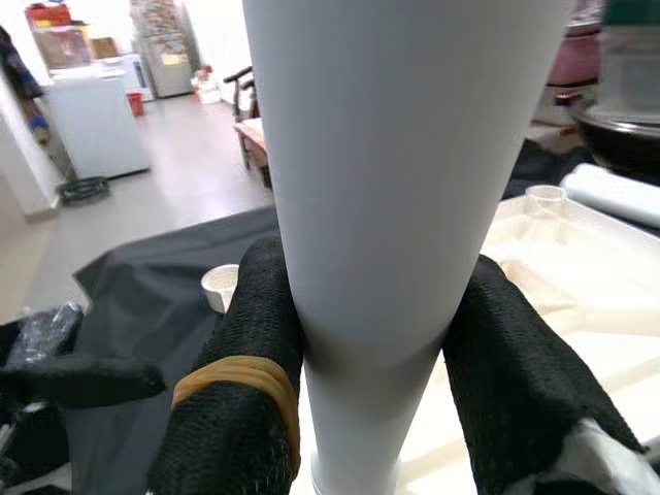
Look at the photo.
Point [151, 335] is at a depth of 466 millimeters.
Point [436, 36] and point [397, 381] are 58 millimeters apart.
The estimated depth of point [345, 228] from the camera is 56 millimeters.
